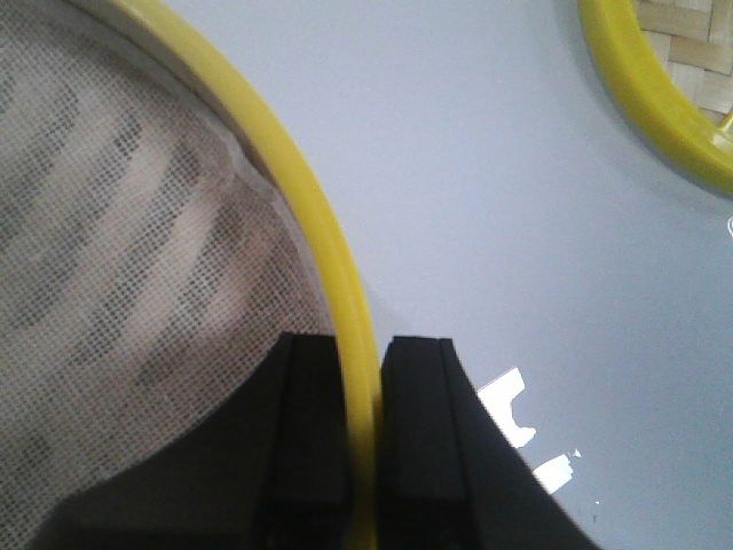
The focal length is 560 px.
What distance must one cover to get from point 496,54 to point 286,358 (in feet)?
0.71

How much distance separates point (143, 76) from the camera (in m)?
0.14

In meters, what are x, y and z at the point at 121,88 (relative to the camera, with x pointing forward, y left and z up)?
(0.146, 0.063, 0.041)

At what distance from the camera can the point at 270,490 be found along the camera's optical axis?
72mm

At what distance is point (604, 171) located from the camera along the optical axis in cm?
26.9

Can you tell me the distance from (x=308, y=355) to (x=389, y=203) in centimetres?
15.0

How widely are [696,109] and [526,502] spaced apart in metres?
0.25

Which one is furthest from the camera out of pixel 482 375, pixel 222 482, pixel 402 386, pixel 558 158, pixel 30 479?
pixel 558 158

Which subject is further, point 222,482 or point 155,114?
point 155,114

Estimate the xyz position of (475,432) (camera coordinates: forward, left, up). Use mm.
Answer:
(84, -16, -27)

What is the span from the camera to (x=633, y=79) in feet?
0.86

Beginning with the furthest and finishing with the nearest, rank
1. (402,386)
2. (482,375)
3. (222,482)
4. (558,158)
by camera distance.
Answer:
(558,158)
(482,375)
(402,386)
(222,482)

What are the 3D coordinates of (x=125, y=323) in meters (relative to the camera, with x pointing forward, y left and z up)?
(0.146, 0.063, -0.019)

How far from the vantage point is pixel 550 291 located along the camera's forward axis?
0.25 metres

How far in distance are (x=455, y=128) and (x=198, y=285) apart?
0.16 m

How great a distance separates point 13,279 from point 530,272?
196 millimetres

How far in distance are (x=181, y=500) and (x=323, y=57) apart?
224mm

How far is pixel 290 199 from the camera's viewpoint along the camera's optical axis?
0.10m

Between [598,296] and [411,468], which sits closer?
[411,468]

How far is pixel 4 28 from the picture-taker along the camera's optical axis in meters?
0.14

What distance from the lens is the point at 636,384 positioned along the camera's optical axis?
251 mm

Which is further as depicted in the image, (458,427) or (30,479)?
(30,479)

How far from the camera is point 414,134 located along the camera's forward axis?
10.08 inches
